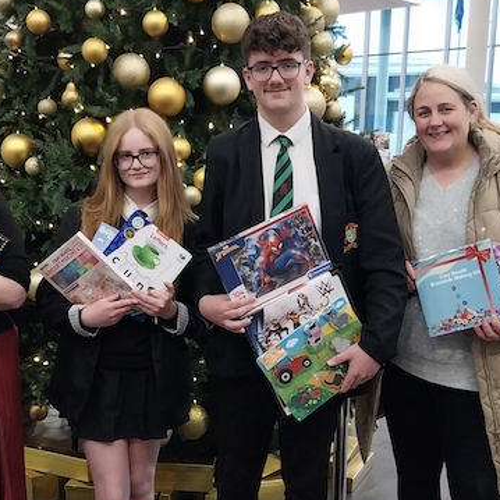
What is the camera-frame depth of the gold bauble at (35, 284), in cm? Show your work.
Edges: (37, 267), (33, 302)
Real size across the view ≈ 13.8 cm
Size in pixels = sqrt((37 - 33)^2 + (302 - 267)^2) = 35 px
Focal length ≈ 720 px
Depth = focal length * real size / size in pixels = 720 * 13.8 / 35 = 283.9 cm
